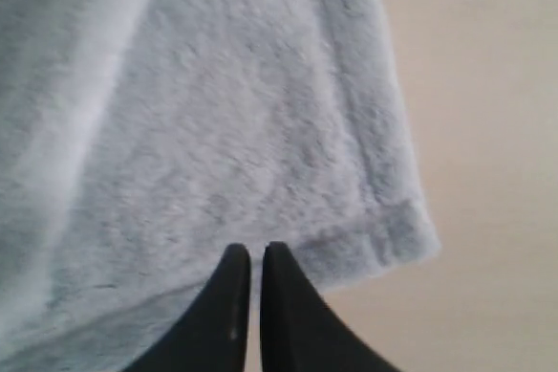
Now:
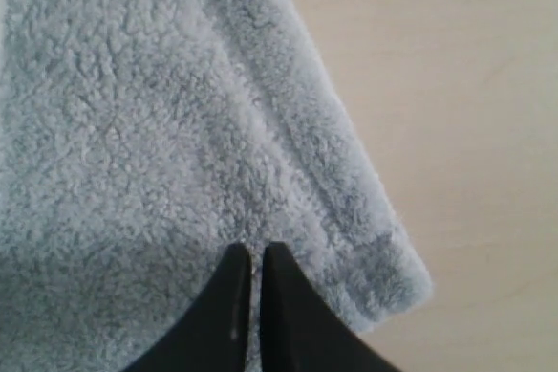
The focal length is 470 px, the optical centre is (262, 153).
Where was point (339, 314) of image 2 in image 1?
[360, 260]
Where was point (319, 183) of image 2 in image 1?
[365, 149]
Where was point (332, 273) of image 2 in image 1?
[358, 225]
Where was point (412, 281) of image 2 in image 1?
[423, 239]
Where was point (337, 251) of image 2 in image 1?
[367, 208]
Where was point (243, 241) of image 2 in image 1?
[291, 188]
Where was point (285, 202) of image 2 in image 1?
[334, 160]
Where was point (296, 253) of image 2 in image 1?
[334, 205]
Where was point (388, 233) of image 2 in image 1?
[410, 201]
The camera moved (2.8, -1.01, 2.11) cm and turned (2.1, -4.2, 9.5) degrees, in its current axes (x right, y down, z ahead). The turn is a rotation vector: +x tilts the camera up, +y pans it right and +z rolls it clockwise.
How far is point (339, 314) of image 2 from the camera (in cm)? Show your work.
Match in image 1: (360, 260)
Lens distortion: small
Without the rotation = (360, 260) rotated by (-2.1, 4.2, -9.5) degrees = (416, 259)
Shift in x = 416 − 339 = 77 px
Pixels from centre = 416 − 262 = 154 px
Depth = (focal length × move right − pixels from centre × move ahead) ÷ shift = (470 × 2.8 − 154 × 2.11) ÷ 77 = (1316 − 324.94) ÷ 77 = 991.06 ÷ 77 = 12.9 cm
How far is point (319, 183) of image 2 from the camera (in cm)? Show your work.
Match in image 1: (365, 149)
Lens distortion: small
Without the rotation = (365, 149) rotated by (-2.1, 4.2, -9.5) degrees = (401, 146)
Shift in x = 401 − 319 = 82 px
Pixels from centre = 401 − 262 = 139 px
Depth = (focal length × move right − pixels from centre × move ahead) ÷ shift = (470 × 2.8 − 139 × 2.11) ÷ 82 = (1316 − 293.29) ÷ 82 = 1022.71 ÷ 82 = 12.5 cm
